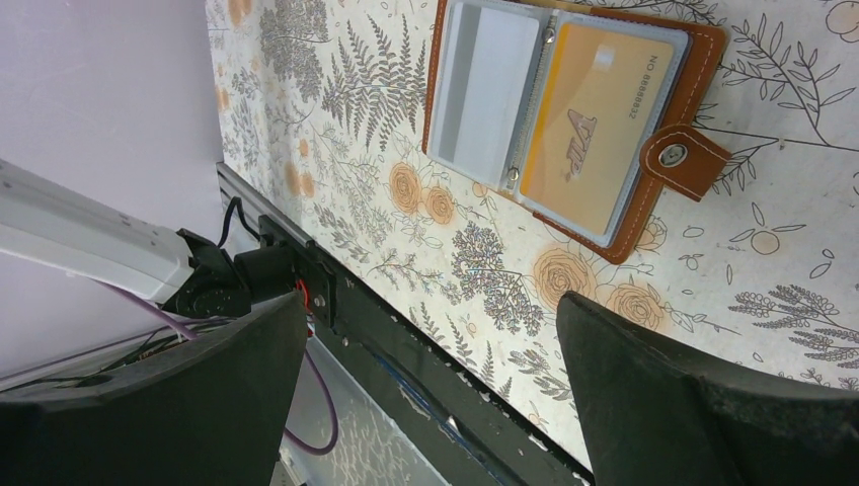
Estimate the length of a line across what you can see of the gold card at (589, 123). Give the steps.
True size ~ 8.7 cm
Edge pixels: (558, 218), (619, 34)
Size in pixels = sqrt((619 - 558)**2 + (218 - 34)**2) = 194 px
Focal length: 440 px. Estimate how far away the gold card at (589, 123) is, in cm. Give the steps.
Distance = focal length * true size / size in pixels = 440 * 8.7 / 194 = 19.7 cm
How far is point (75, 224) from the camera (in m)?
0.339
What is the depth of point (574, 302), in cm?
13.2
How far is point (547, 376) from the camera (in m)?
0.270
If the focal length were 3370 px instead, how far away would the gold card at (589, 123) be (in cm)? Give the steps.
Distance = focal length * true size / size in pixels = 3370 * 8.7 / 194 = 151.1 cm
